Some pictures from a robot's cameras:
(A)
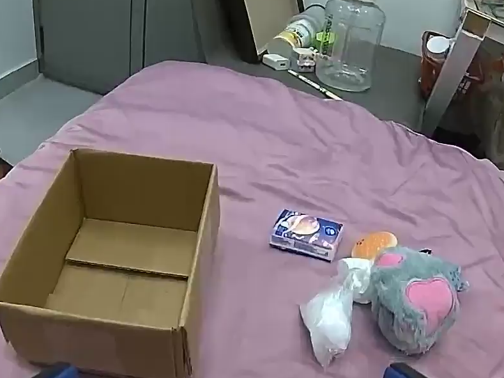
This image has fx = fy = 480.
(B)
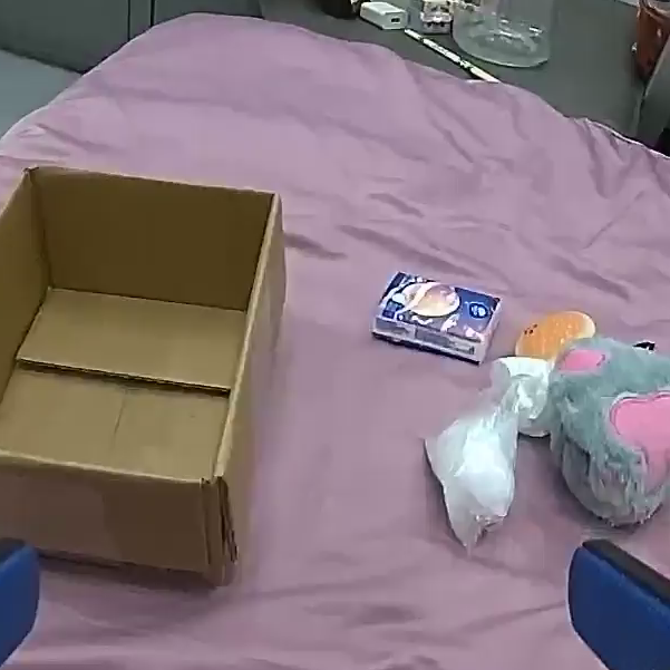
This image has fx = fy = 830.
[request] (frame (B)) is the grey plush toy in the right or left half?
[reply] Right.
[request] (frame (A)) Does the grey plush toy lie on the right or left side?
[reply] Right.
